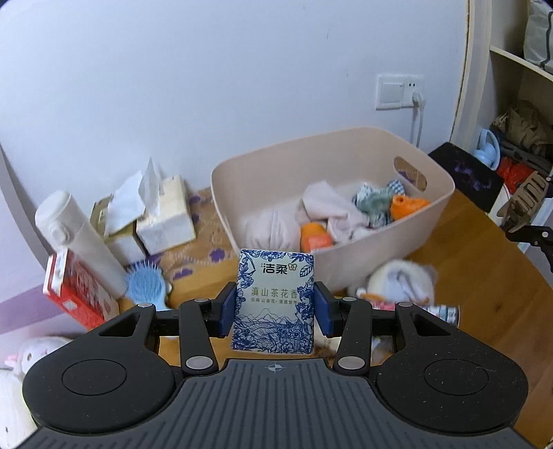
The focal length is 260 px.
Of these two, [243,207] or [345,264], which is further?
[243,207]

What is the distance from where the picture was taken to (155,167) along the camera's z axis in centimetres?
42.0

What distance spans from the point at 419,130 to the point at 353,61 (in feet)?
1.01

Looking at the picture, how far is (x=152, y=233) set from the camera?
1.185 feet

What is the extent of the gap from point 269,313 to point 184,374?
0.232 ft

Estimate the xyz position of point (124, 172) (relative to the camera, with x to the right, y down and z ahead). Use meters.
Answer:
(-0.270, -0.092, 0.400)

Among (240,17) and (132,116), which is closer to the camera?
(240,17)

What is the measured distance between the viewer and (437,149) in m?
0.68

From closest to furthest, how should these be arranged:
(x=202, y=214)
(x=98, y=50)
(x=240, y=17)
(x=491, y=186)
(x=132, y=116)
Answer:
(x=98, y=50) → (x=240, y=17) → (x=132, y=116) → (x=202, y=214) → (x=491, y=186)

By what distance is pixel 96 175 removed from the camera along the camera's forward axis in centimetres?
37.5

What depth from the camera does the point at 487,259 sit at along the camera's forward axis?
31.7 centimetres

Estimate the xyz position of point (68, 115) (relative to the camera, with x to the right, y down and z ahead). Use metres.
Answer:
(-0.333, -0.174, 0.288)

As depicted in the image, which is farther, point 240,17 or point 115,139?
point 115,139

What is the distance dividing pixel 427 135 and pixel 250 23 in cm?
60.3

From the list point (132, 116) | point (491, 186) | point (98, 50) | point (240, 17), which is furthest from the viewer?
point (491, 186)

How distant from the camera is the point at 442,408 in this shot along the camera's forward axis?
37 mm

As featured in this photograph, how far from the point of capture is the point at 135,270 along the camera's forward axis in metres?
0.33

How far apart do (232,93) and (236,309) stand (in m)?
0.38

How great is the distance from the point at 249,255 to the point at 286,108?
38.8 cm

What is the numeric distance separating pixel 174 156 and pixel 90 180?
170mm

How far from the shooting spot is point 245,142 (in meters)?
0.46

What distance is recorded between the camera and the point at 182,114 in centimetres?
38.1

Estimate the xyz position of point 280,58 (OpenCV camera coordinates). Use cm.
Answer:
(0.9, -28.2, 37.5)
